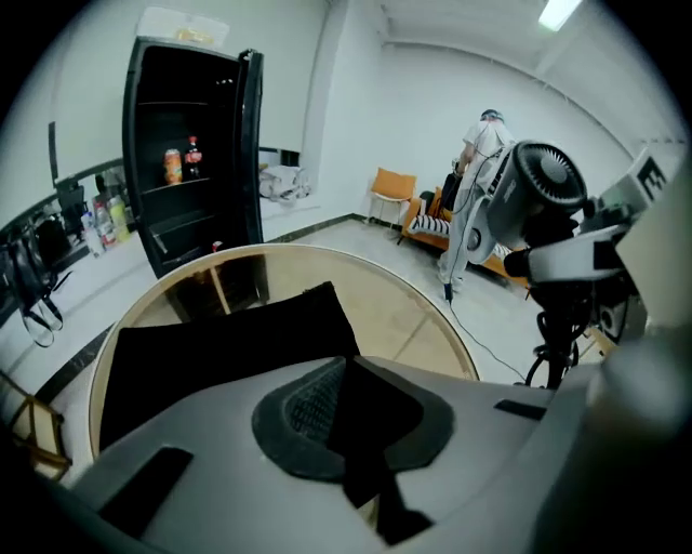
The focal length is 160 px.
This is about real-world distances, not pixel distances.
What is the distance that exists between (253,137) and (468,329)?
4.788ft

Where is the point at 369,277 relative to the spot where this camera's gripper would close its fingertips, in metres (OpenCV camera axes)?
(0.047, -0.046, 0.301)

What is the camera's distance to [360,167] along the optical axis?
201.0cm

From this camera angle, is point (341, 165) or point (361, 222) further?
point (361, 222)

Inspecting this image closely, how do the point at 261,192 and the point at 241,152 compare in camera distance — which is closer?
the point at 241,152

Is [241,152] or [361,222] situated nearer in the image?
[241,152]

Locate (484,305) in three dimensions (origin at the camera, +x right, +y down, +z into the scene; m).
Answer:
(1.150, 0.262, 1.125)

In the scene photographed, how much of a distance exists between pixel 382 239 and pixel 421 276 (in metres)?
0.73

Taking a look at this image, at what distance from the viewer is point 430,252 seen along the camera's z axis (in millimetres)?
1792

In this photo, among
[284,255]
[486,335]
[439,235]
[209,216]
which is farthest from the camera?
[439,235]

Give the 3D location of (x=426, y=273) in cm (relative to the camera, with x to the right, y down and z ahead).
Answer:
(71.1, -1.2, 139.1)

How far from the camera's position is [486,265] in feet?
4.69

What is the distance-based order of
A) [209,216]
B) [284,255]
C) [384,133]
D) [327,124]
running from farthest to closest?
1. [384,133]
2. [327,124]
3. [209,216]
4. [284,255]

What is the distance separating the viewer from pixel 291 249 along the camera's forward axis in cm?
41.0

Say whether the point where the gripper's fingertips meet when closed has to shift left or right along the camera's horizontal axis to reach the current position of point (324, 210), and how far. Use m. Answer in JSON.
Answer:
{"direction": "left", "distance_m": 0.261}

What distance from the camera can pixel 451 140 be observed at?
1.47 metres

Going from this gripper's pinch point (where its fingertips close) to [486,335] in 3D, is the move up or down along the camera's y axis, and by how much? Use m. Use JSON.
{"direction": "down", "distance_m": 0.357}

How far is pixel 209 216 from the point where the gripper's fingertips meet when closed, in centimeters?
72.5

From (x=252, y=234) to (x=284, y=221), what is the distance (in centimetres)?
76.1

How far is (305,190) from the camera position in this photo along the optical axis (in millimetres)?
1313

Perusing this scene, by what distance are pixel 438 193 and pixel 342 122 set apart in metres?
1.37

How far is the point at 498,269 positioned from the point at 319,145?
218.3 cm

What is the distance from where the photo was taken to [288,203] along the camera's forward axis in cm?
116.7

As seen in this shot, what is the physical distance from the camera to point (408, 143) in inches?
67.12

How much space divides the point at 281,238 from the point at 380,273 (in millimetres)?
1165

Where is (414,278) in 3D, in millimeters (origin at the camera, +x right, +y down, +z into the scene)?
(545, 33, 1276)

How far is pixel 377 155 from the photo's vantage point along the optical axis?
1921 mm
